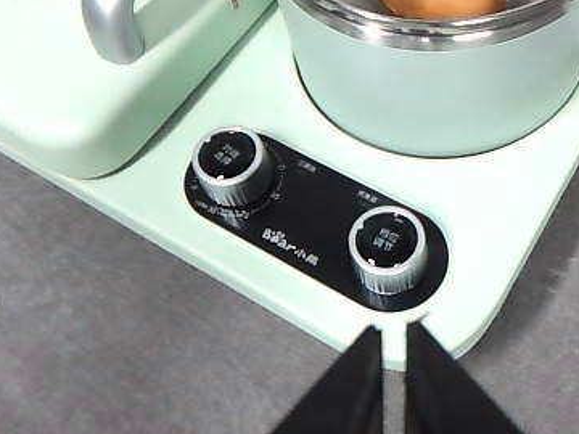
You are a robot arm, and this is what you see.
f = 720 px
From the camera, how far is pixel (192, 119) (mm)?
374 mm from the camera.
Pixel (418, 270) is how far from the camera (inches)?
About 12.1 in.
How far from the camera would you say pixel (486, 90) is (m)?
The depth is 0.293 m.
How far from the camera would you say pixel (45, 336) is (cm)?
Around 39.7 cm.
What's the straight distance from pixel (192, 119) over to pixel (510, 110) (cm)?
That's roughly 16.0 cm.
